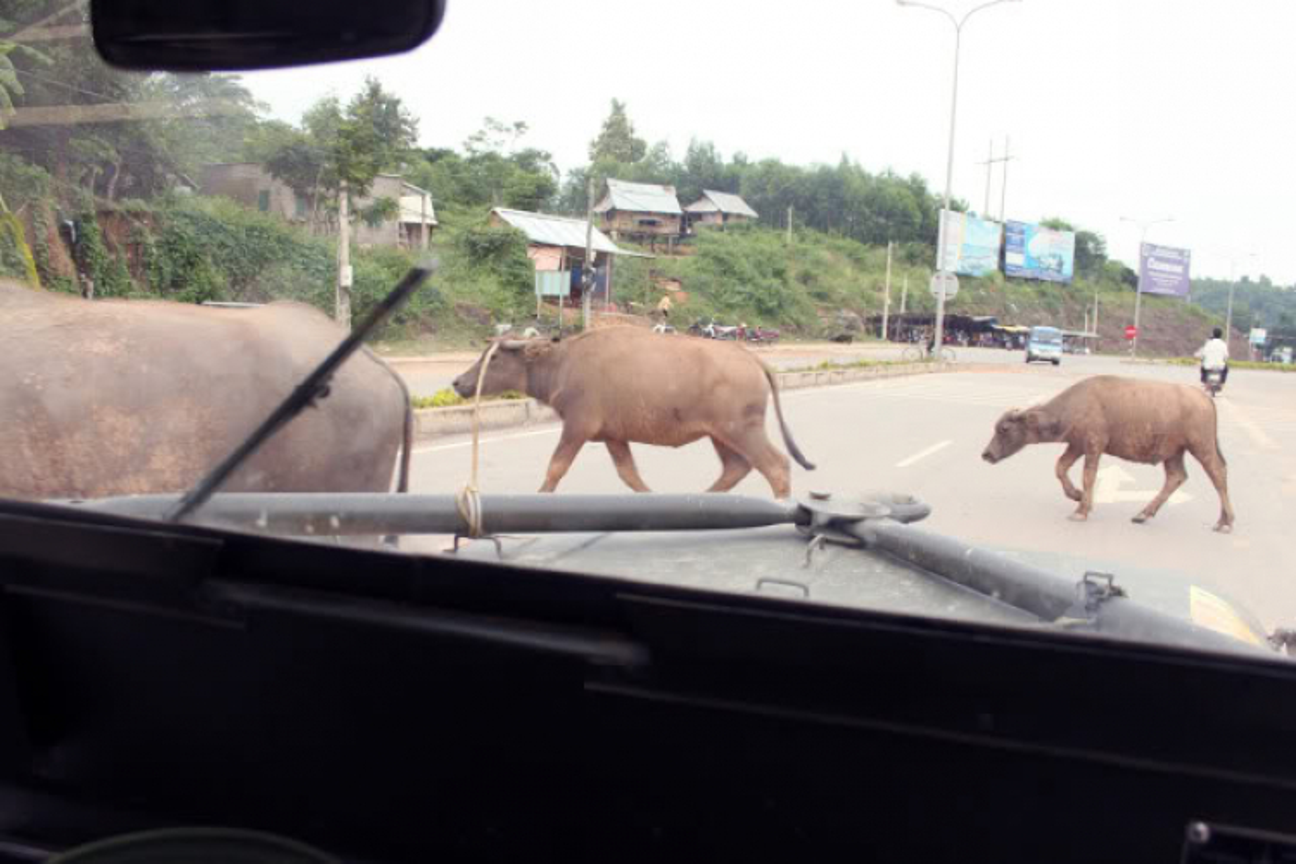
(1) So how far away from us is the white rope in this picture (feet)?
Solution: 14.0
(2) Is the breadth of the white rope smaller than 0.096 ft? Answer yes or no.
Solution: yes
